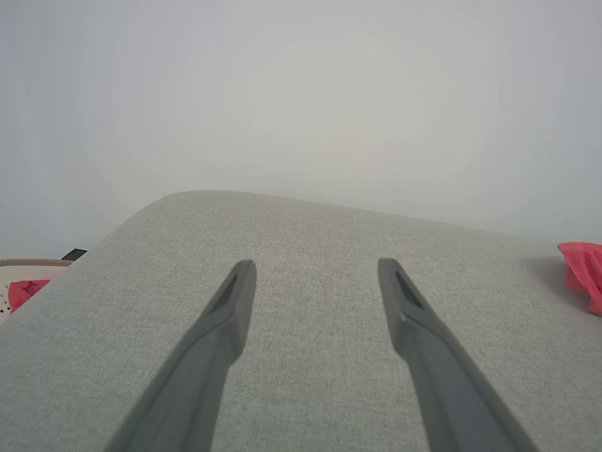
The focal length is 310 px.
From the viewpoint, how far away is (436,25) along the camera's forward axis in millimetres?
438

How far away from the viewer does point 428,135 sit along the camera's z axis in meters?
0.535

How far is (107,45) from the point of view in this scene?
519 mm

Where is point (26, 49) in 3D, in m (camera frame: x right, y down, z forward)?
(-0.488, -0.313, 0.538)

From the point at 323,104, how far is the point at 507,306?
1.356ft

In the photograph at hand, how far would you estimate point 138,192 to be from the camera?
26.69 inches

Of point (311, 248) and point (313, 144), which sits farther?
point (313, 144)

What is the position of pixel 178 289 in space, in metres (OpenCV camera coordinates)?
(-0.107, 0.055, 0.278)

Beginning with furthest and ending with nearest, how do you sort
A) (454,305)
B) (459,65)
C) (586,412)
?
(459,65) > (454,305) > (586,412)

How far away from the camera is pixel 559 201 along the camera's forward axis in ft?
1.894

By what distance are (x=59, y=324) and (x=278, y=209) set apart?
9.57 inches

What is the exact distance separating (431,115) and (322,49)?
0.713 feet

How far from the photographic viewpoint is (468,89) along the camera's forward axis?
486 mm

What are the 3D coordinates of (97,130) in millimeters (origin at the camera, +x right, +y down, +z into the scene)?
(-397, -186, 610)

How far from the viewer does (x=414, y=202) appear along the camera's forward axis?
0.611m

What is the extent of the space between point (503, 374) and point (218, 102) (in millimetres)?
554

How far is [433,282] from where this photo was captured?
289mm

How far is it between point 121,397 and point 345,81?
49.9 centimetres

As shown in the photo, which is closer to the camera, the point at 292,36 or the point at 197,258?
the point at 197,258

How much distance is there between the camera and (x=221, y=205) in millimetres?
412

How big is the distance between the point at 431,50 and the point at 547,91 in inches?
8.46

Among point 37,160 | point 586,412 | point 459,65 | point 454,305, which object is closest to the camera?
point 586,412

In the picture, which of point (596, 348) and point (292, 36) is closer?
point (596, 348)
